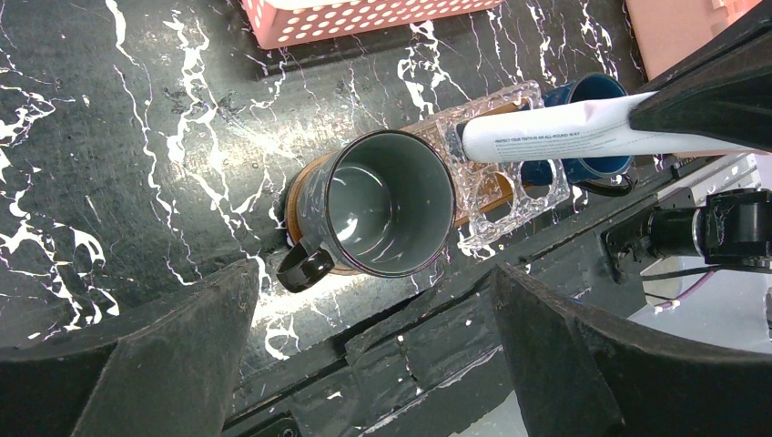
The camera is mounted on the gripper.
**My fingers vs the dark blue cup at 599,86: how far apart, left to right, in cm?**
Right: 19.5 cm

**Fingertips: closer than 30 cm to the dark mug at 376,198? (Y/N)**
Y

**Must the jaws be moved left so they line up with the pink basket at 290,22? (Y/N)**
Y

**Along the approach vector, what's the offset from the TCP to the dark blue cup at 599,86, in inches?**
8.9 in

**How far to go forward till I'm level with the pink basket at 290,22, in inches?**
8.0 in

